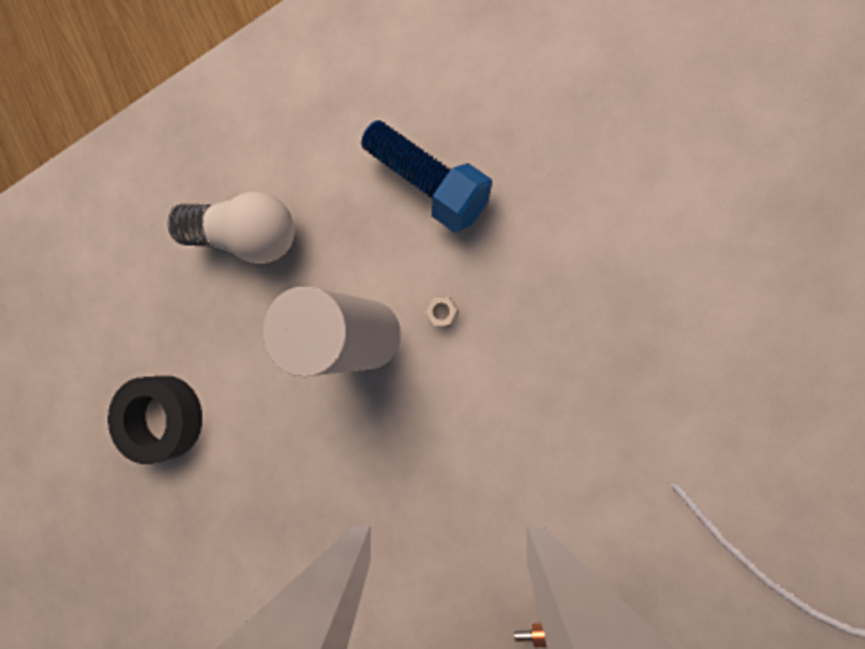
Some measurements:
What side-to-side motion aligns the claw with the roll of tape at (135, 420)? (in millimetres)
Left by 207 mm.
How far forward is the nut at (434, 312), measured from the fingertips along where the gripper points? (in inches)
7.4 in.
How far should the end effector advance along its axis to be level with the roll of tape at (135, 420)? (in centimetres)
22.2 cm.
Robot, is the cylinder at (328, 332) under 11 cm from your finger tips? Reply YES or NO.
NO.
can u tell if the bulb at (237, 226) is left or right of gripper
Left.
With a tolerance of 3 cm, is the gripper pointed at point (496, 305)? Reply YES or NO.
NO.
